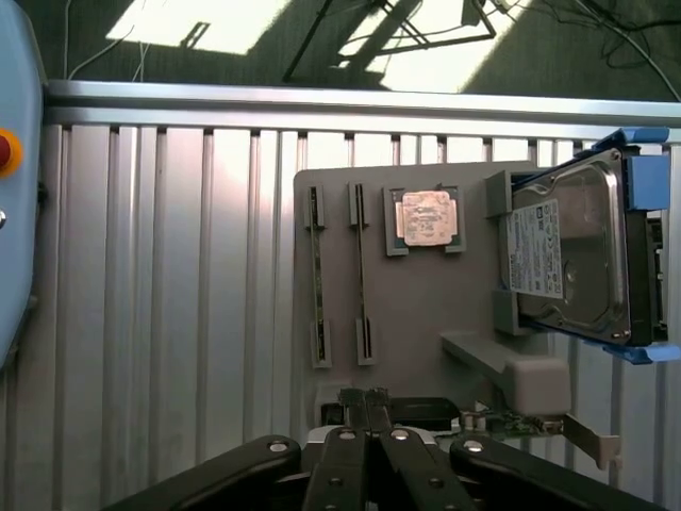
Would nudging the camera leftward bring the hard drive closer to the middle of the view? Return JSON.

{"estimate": "no"}

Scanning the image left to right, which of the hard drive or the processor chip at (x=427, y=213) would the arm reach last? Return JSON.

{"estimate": "the hard drive"}

